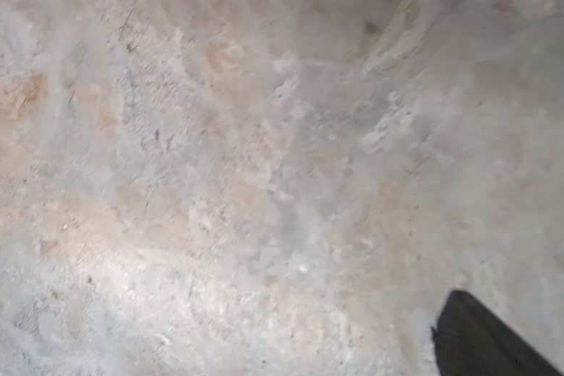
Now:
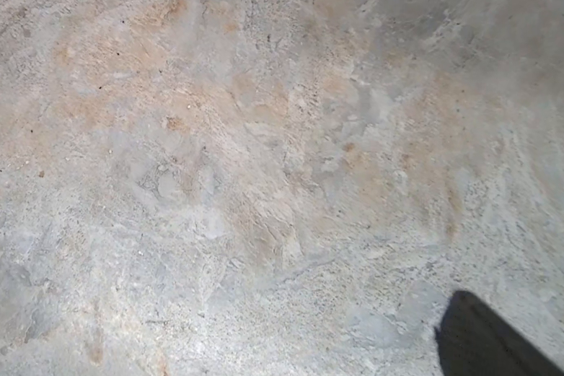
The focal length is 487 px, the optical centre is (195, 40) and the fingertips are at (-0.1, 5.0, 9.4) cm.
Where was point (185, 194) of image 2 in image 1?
[72, 337]
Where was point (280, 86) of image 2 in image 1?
[178, 201]
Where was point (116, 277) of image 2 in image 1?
out of view
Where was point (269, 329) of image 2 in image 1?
out of view
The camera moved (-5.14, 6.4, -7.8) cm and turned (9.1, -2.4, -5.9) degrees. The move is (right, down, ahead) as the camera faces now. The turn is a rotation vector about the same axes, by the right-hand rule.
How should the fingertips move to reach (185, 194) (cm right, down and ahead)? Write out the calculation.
In image 1: (72, 337)
Lens distortion: small
Corrected for the turn = (72, 337) rotated by (-9.1, 2.4, 5.9) degrees = (43, 435)
Parallax in y = 435 − 194 = 241 px
Pixels from centre = 435 − 40 = 395 px
Depth = (focal length × move down − pixels from centre × move ahead) / parallax = (487 × 6.4 − 395 × (-7.8)) / 241 = (3116.8 − (-3081)) / 241 = 6197.8 / 241 = 25.7 cm
Right of the camera ≈ -0.5 cm
Down from the camera ≈ 7.5 cm
Offset = (right, down, depth) − fingertips = (-0.5, 7.5, 25.7) − (-0.1, 5.0, 9.4) = (-0.4, 2.5, 16.3) cm
Between the fingers? no
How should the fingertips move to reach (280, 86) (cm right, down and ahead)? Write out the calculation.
In image 1: (178, 201)
Lens distortion: small
Corrected for the turn = (178, 201) rotated by (-9.1, 2.4, 5.9) degrees = (176, 290)
Parallax in y = 290 − 86 = 204 px
Pixels from centre = 290 − 40 = 250 px
Depth = (focal length × move down − pixels from centre × move ahead) / parallax = (487 × 6.4 − 250 × (-7.8)) / 204 = (3116.8 − (-1950)) / 204 = 5066.8 / 204 = 24.8 cm
Right of the camera ≈ 4.4 cm
Down from the camera ≈ 2.2 cm
Offset = (right, down, depth) − fingertips = (4.4, 2.2, 24.8) − (-0.1, 5.0, 9.4) = (4.5, -2.8, 15.4) cm
Between the fingers? no
